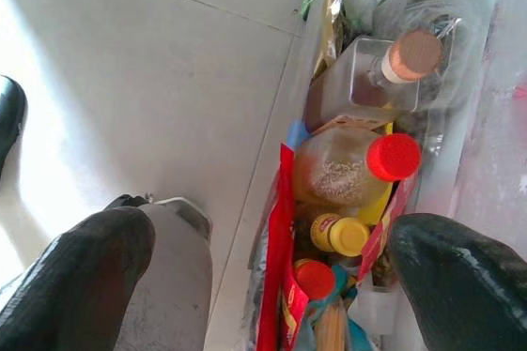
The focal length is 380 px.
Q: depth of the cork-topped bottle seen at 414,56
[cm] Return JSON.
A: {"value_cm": 29.3}
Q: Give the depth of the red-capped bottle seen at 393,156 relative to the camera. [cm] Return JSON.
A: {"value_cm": 30.8}
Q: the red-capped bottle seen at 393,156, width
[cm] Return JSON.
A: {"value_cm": 7.7}
